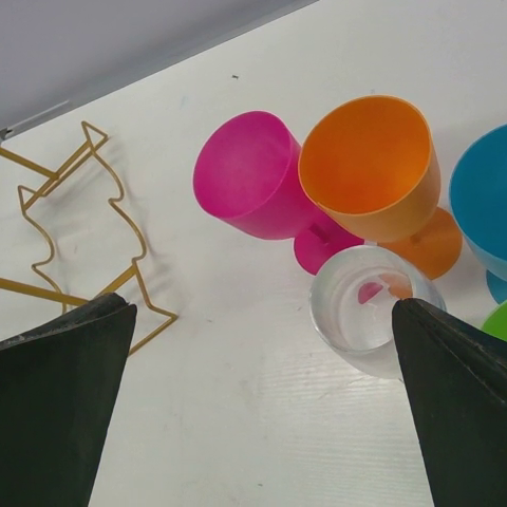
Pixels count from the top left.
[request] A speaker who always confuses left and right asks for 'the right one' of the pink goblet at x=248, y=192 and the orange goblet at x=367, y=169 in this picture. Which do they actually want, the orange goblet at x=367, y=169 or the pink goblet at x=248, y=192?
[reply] the pink goblet
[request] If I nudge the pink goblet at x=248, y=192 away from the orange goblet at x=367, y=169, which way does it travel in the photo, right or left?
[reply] left
